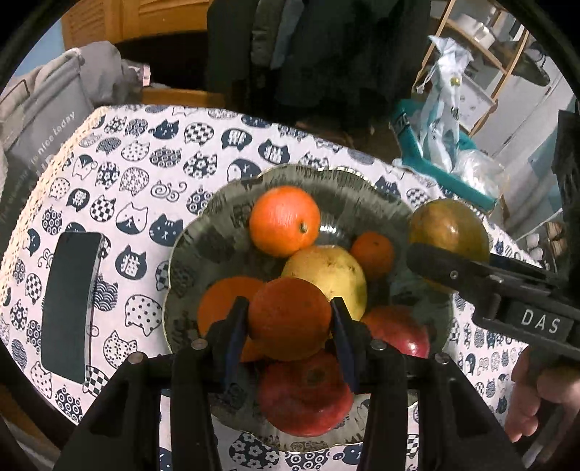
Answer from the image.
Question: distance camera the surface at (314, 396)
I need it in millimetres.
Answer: 106 millimetres

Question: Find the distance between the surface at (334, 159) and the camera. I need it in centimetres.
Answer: 26.2 centimetres

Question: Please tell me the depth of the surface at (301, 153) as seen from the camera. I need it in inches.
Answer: 10.1 inches

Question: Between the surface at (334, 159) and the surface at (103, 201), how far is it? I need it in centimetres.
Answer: 29.0 centimetres

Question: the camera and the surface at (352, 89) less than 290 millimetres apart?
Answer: no

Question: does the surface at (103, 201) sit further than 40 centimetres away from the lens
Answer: no

